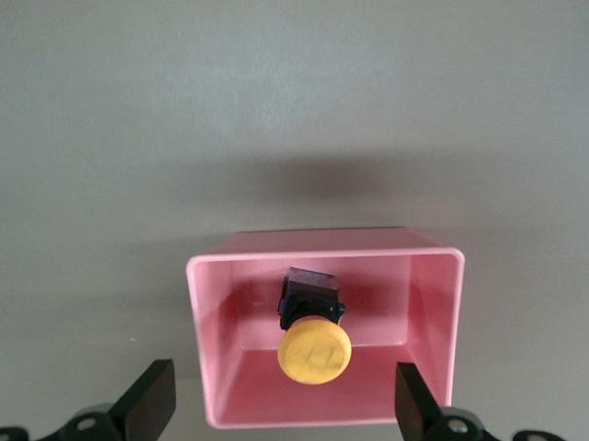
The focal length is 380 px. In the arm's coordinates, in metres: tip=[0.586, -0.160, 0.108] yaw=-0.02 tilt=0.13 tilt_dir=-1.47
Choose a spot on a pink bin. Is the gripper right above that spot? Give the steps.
Pink bin: pixel (400, 279)
Spot straight below the gripper: (290, 336)
Error right in the picture ≈ 0.077 m
Error up in the picture ≈ 0.000 m
Picture right, in the arm's axes = (cos(yaw), sin(yaw)) = (cos(-0.02), sin(-0.02)) = (1.000, -0.020)
Picture up, in the arm's axes = (-sin(yaw), cos(yaw)) = (0.020, 1.000)
Move = error right * picture right + error up * picture up = 0.077 * (1.000, -0.020) + 0.000 * (0.020, 1.000) = (0.077, -0.002) m
New position = tip + move = (0.586, -0.160) + (0.077, -0.002) = (0.663, -0.162) m
Distance to move = sqrt(0.077^2 + (-0.002)^2) = 0.077 m
Lined up (within 0.02 m)? 0.077 >= 0.02, so no
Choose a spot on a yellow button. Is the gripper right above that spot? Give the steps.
Yellow button: pixel (316, 347)
Spot straight below the gripper: (290, 336)
Error right in the picture ≈ 0.013 m
Error up in the picture ≈ -0.006 m
Picture right, in the arm's axes = (cos(yaw), sin(yaw)) = (cos(-0.02), sin(-0.02)) = (1.000, -0.020)
Picture up, in the arm's axes = (-sin(yaw), cos(yaw)) = (0.020, 1.000)
Move = error right * picture right + error up * picture up = 0.013 * (1.000, -0.020) + (-0.006) * (0.020, 1.000) = (0.013, -0.006) m
New position = tip + move = (0.586, -0.160) + (0.013, -0.006) = (0.599, -0.166) m
Distance to move = sqrt(0.013^2 + (-0.006)^2) = 0.014 m
Lined up (within 0.02 m)? 0.014 < 0.02, so yes
